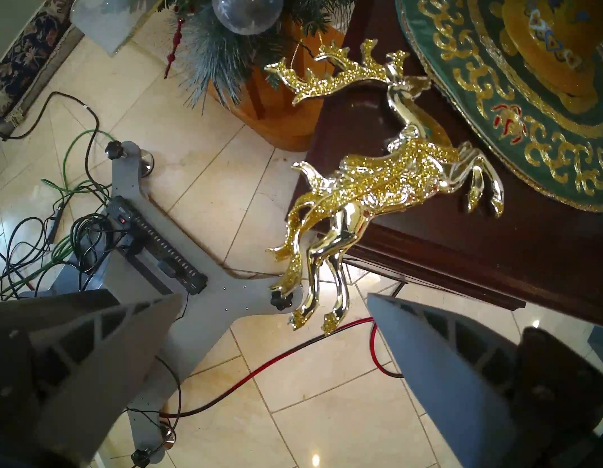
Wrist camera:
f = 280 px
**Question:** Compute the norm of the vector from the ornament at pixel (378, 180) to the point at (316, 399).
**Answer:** Best guess: 0.848 m.

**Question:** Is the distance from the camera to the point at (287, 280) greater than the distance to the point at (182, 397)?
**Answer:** nope

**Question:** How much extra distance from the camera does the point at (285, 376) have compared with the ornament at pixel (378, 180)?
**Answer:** Roughly 0.676 m farther from the camera.

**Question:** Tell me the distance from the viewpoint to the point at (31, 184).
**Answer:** 0.895 m, roughly.

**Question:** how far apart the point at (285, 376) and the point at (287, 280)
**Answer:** Roughly 0.790 m in a straight line.

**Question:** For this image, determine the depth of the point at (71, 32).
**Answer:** It's about 0.880 m away.

